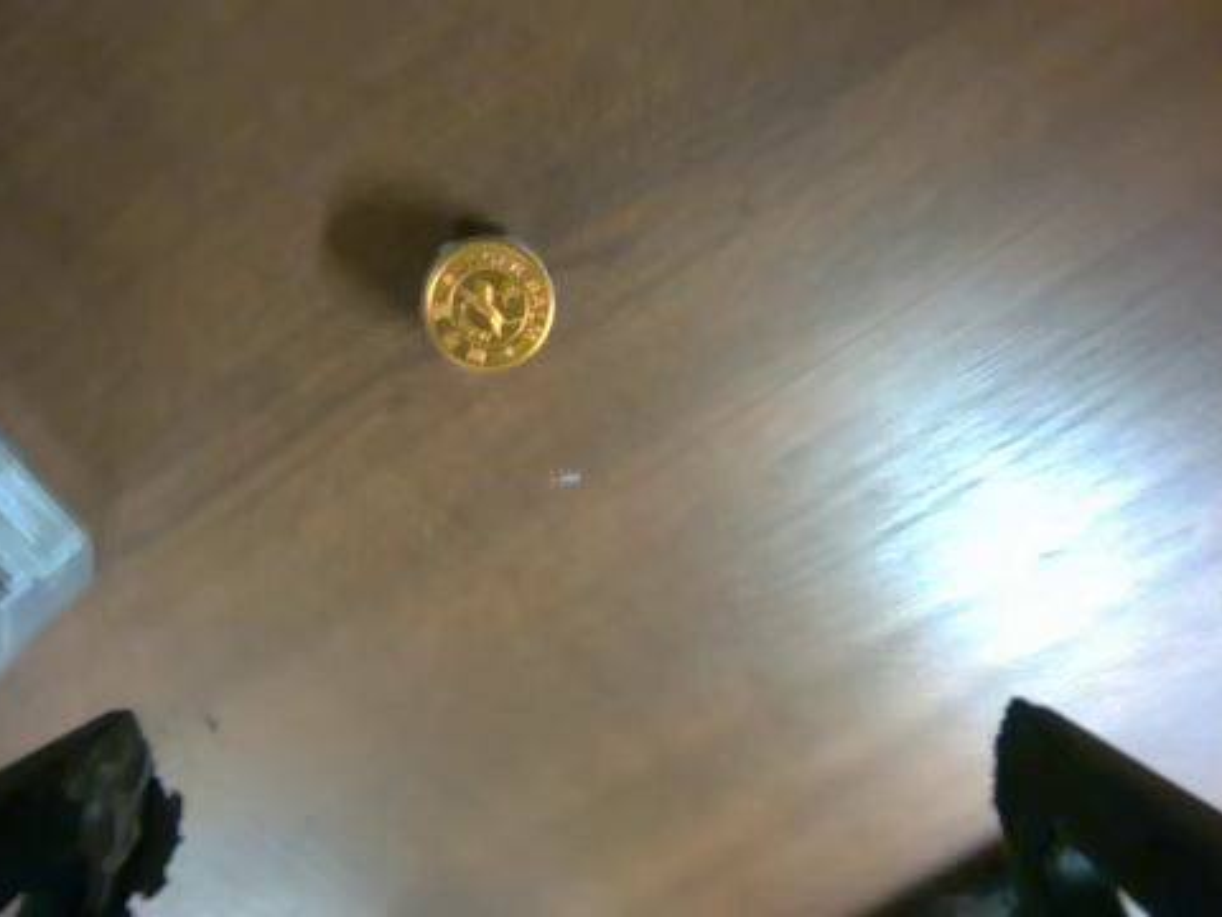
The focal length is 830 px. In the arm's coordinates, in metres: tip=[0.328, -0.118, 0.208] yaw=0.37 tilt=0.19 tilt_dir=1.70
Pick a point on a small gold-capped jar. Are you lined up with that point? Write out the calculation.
Small gold-capped jar: at (490, 291)
Spot straight below the gripper: (519, 407)
Error right in the image ≈ -0.009 m
Error up in the image ≈ 0.044 m
Image right, in the arm's axes = (cos(yaw), sin(yaw)) = (cos(0.37), sin(0.37)) = (0.932, 0.362)
Image up, in the arm's axes = (-sin(yaw), cos(yaw)) = (-0.362, 0.932)
Move = error right × image right + error up × image up = -0.009 × (0.932, 0.362) + 0.044 × (-0.362, 0.932) = (-0.024, 0.038) m
Goal = tip + move = (0.328, -0.118) + (-0.024, 0.038) = (0.304, -0.080) m
Distance to move = √((-0.024)² + 0.038²) = 0.045 m
Lined up (within 0.02 m)? 0.045 ≥ 0.02, so no
